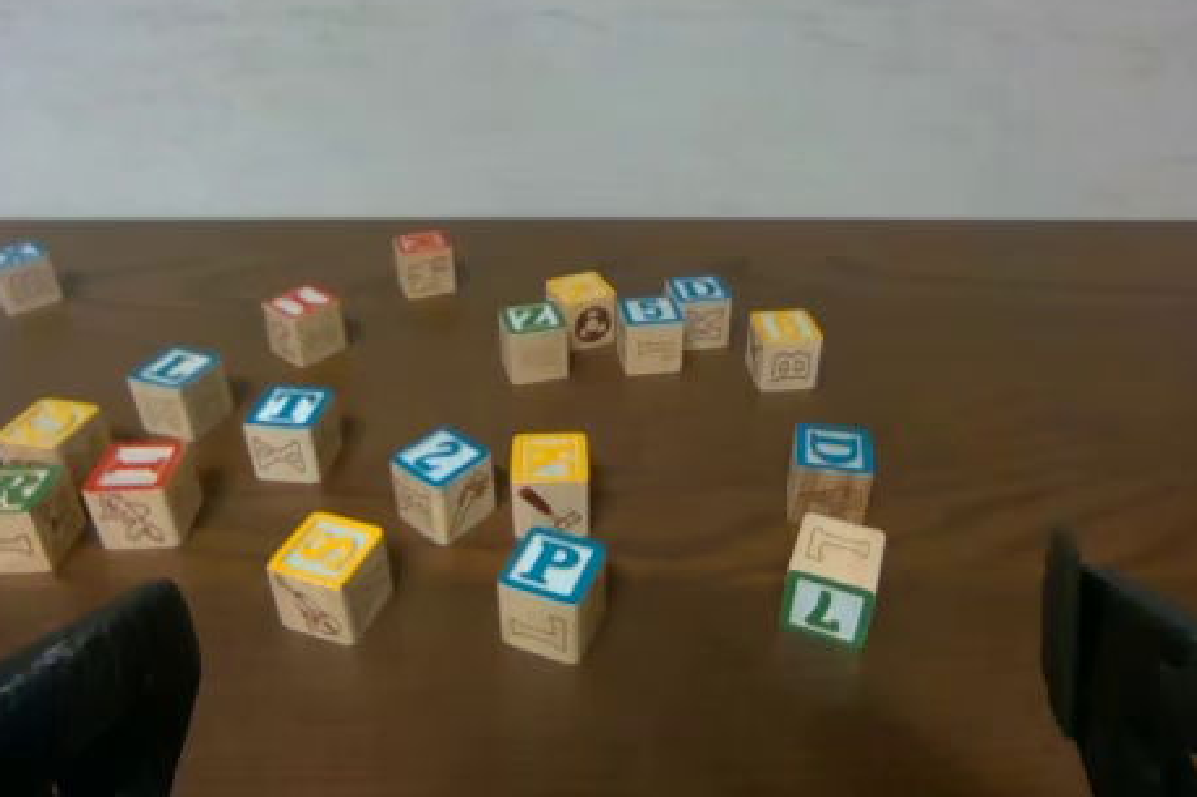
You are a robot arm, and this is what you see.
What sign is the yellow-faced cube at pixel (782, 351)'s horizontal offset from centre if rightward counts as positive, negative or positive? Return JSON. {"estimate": "positive"}
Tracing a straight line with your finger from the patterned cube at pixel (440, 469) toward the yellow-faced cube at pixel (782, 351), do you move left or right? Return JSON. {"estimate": "right"}
